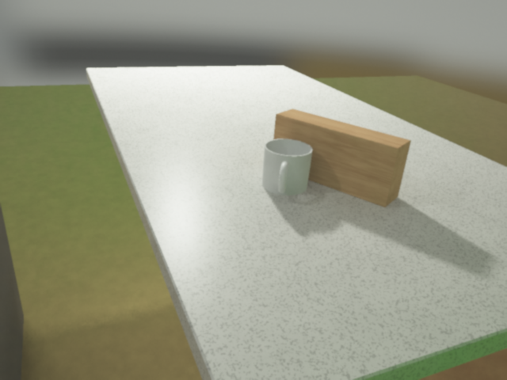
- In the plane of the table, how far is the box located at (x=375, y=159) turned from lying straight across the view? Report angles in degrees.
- 38 degrees
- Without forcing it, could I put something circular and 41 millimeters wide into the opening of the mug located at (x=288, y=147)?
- yes
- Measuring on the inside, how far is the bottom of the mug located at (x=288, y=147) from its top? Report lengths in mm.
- 59 millimeters
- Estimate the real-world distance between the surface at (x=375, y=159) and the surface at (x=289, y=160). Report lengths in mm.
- 123 millimeters
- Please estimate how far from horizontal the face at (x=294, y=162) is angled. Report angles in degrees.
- 90 degrees
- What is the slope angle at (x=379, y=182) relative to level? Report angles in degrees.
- 90 degrees
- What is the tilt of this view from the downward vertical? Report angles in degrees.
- 64 degrees
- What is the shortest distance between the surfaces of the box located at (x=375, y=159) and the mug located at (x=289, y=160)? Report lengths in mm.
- 8 millimeters
